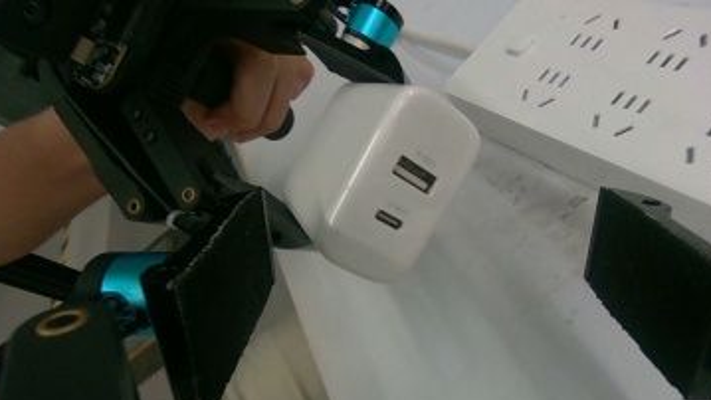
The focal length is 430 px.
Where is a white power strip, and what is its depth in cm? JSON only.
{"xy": [650, 94], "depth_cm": 18.6}
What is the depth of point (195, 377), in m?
0.077
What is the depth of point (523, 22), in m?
0.248
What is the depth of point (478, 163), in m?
0.254
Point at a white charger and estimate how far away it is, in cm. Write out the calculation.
Location: (383, 165)
Opposite edges: (327, 259), (427, 90)
Span in pixels = √((427 − 327)² + (259 − 90)²) = 196 px
Real span ≈ 5.2 cm
Depth = focal length × real span / span in pixels = 430 × 5.2 / 196 = 11.4 cm
